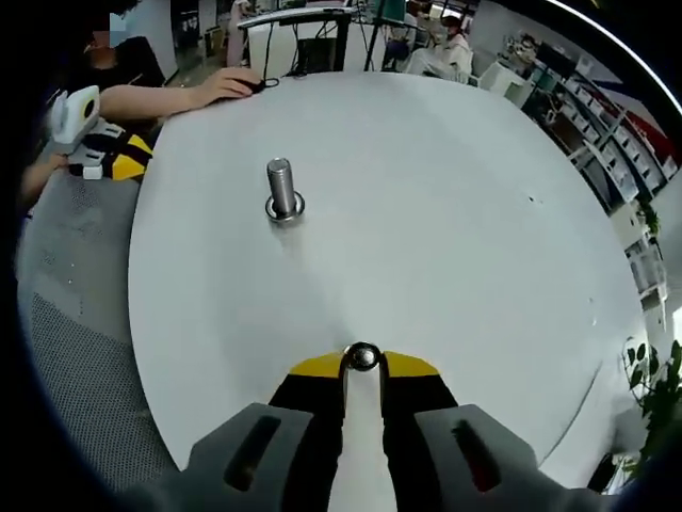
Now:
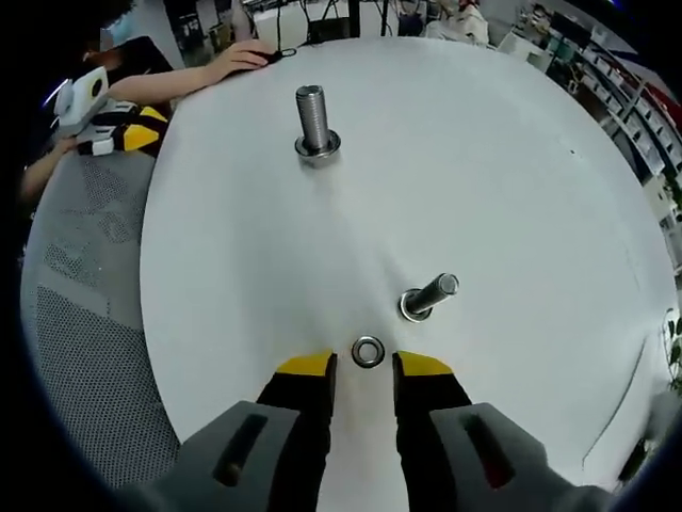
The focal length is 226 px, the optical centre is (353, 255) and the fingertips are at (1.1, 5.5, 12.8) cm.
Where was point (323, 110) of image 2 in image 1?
[291, 181]
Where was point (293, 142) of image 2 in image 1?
[264, 202]
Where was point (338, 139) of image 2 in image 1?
[303, 202]
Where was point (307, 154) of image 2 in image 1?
[275, 216]
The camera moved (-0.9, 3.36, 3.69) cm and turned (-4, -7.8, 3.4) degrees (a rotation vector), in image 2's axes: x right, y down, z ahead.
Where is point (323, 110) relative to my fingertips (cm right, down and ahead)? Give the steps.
In image 1: (291, 181)
Lens distortion: too large to triangulate
Depth ≈ 13.5 cm
Right of the camera ≈ -2.1 cm
Down from the camera ≈ -10.2 cm
From the fingertips = (right, down, depth) − fingertips = (-2.1, -10.2, 13.5) − (1.1, 5.5, 12.8) = (-3.2, -15.7, 0.7) cm
Between the fingers? no
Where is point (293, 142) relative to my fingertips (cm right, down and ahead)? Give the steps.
In image 1: (264, 202)
Lens distortion: too large to triangulate
Depth ≈ 19.2 cm
Right of the camera ≈ -5.7 cm
Down from the camera ≈ -10.8 cm
From the fingertips = (right, down, depth) − fingertips = (-5.7, -10.8, 19.2) − (1.1, 5.5, 12.8) = (-6.8, -16.3, 6.4) cm
Between the fingers? no
